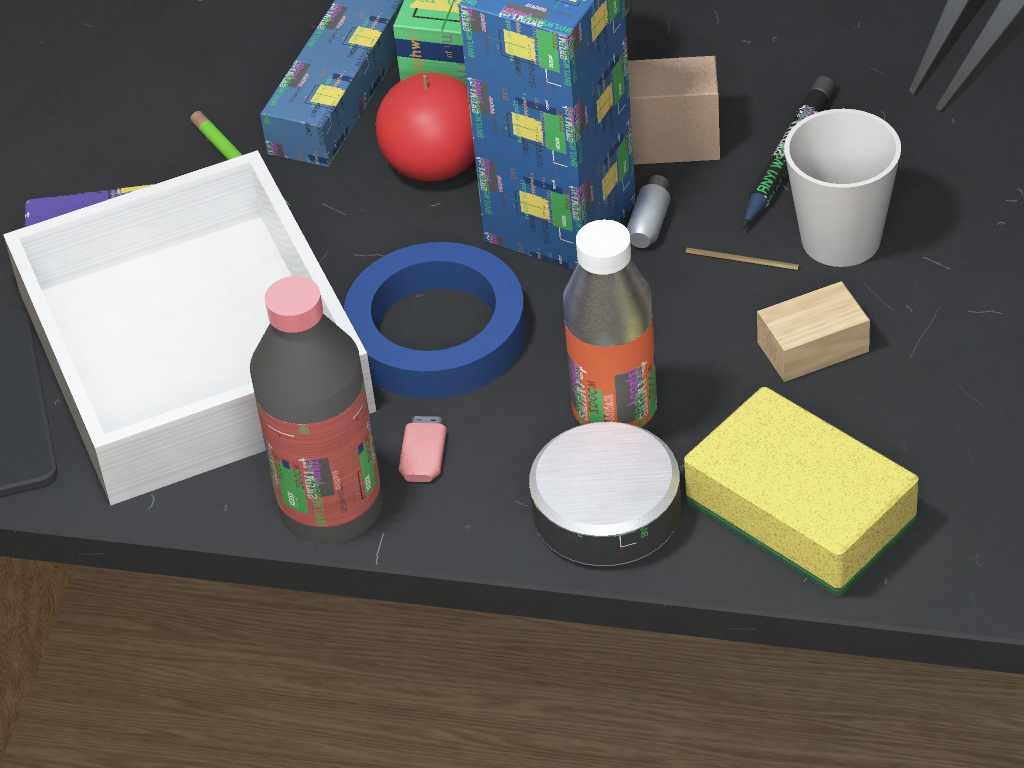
The camera's distance to the bottle at (610, 331) comes out to 1.58 meters.
Of the point at (177, 689) and the plug at (649, 212), the more distant from the viewpoint is the point at (177, 689).
The distance of the bottle at (610, 331) from the box at (548, 119) is about 0.16 meters.
The real-world distance between the plug at (649, 212) and the point at (269, 424) is approximately 0.32 meters.
The camera sees the box at (548, 119) at a depth of 1.68 meters.
